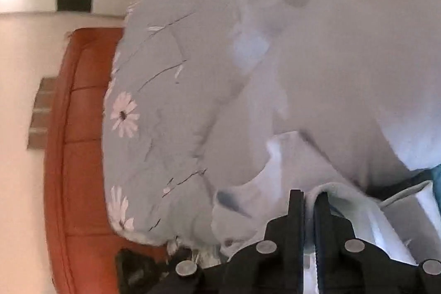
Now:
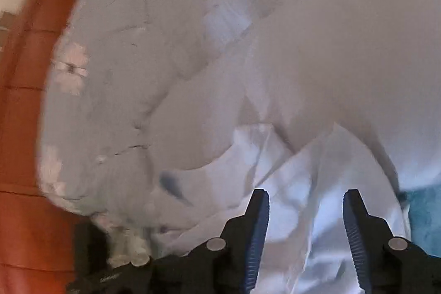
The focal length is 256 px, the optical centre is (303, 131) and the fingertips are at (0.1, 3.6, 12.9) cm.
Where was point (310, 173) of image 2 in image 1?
[335, 169]
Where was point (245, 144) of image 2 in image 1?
[279, 152]
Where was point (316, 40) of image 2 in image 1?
[322, 46]
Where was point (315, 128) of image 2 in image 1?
[334, 126]
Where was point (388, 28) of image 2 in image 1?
[379, 19]
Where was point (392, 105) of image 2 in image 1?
[395, 90]
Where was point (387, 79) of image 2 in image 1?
[387, 67]
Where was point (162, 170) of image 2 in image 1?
[219, 190]
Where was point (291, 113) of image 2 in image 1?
[313, 117]
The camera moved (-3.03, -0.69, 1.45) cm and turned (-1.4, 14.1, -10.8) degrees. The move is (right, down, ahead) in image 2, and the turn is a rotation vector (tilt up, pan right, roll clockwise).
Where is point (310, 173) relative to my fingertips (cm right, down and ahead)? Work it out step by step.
In image 1: (335, 169)
Lens distortion: small
Corrected for the turn = (335, 169) rotated by (1.4, -14.1, 10.8) degrees = (265, 162)
Shift in x = 265 - 310 = -45 px
Pixels from centre = 265 - 303 = -38 px
Depth = (focal length * move right - pixels from centre * move ahead) / shift = (256 * (-3.03) - (-38) * 1.45) / (-45) = (-775.68 - (-55.1)) / (-45) = -720.58 / (-45) = 16.0 cm
Right of the camera = (x - centre x) * depth / focal length = (310 - 303) * 16.0 / 256 = 0.4 cm
Down from the camera = (y - centre y) * depth / focal length = (173 - 131) * 16.0 / 256 = 2.6 cm
From the fingertips = (right, down, depth) - fingertips = (0.4, 2.6, 16.0) - (0.1, 3.6, 12.9) = (0.3, -1.0, 3.1) cm
Would closing now pinch that exact spot? no
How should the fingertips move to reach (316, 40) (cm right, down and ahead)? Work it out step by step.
In image 1: (322, 46)
Lens distortion: small
Corrected for the turn = (322, 46) rotated by (1.4, -14.1, 10.8) degrees = (275, 38)
Shift in x = 275 - 316 = -41 px
Pixels from centre = 275 - 303 = -28 px
Depth = (focal length * move right - pixels from centre * move ahead) / shift = (256 * (-3.03) - (-28) * 1.45) / (-41) = (-775.68 - (-40.6)) / (-41) = -735.08 / (-41) = 17.9 cm
Right of the camera ≈ 1.0 cm
Down from the camera ≈ -6.7 cm
From the fingertips = (right, down, depth) - fingertips = (1.0, -6.7, 17.9) - (0.1, 3.6, 12.9) = (0.9, -10.3, 5.0) cm
Would closing now pinch that exact spot? no
